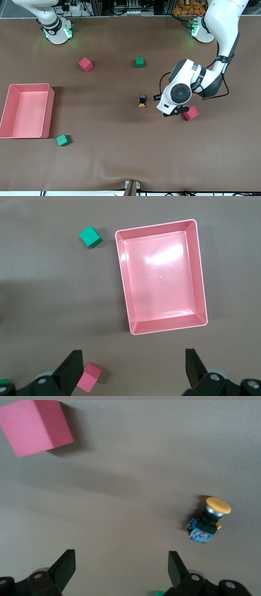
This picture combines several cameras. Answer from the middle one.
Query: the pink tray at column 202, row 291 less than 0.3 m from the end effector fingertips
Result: no
